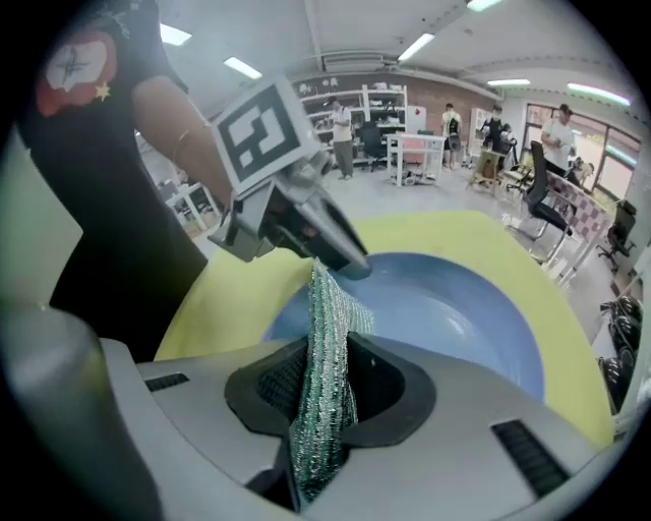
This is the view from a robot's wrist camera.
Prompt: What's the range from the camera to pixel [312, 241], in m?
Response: 0.145m

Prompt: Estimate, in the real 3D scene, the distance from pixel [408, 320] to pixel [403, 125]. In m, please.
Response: 4.731m

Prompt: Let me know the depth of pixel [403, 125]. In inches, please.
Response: 115.5in

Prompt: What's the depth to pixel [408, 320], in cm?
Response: 15.0cm

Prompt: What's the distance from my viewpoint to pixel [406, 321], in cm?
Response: 14.9cm

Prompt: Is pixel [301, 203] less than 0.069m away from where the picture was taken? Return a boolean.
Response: False

